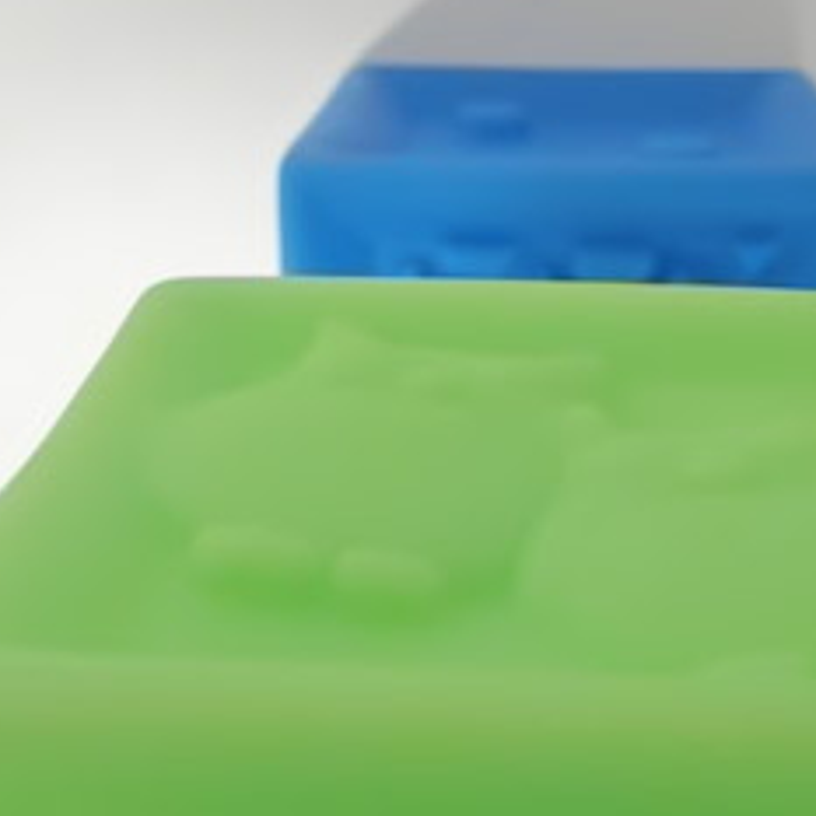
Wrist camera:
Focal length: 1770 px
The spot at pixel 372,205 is 4.8 centimetres above the table.
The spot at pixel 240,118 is 0.0 centimetres above the table.
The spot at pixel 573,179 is 4.7 centimetres above the table.
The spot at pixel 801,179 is 4.7 centimetres above the table.
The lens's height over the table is 20.1 centimetres.
